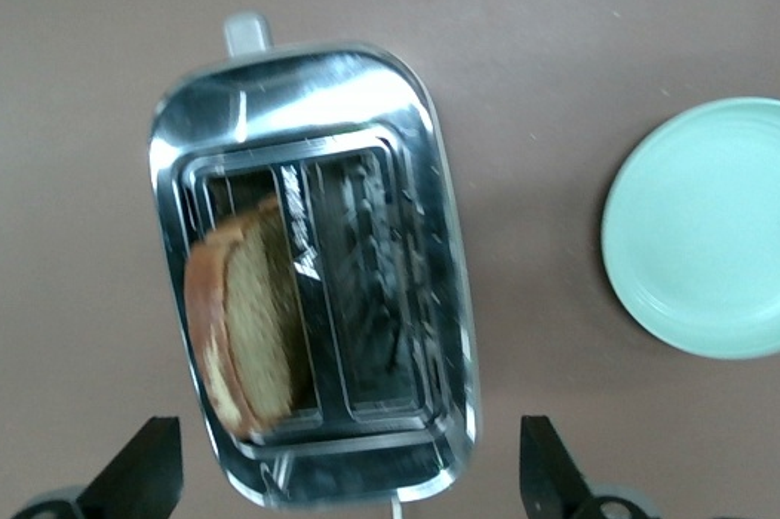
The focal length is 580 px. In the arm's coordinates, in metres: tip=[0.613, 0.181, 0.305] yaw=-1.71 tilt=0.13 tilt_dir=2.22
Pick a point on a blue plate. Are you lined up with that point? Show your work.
Blue plate: at (731, 220)
Going straight down, the gripper lands at: (393, 284)
Offset right in the image ≈ 0.250 m
Offset up in the image ≈ -0.002 m
Image right, in the arm's axes = (cos(yaw), sin(yaw)) = (cos(-1.71), sin(-1.71)) = (-0.139, -0.990)
Image up, in the arm's axes = (-sin(yaw), cos(yaw)) = (0.990, -0.139)
Move = offset right · image right + offset up · image up = 0.250 · (-0.139, -0.990) + (-0.002) · (0.990, -0.139) = (-0.037, -0.247) m
Target = tip + move = (0.613, 0.181) + (-0.037, -0.247) = (0.576, -0.066) m
Distance to move = √((-0.037)² + (-0.247)²) = 0.250 m
Lined up (within 0.02 m)? 0.250 ≥ 0.02, so no
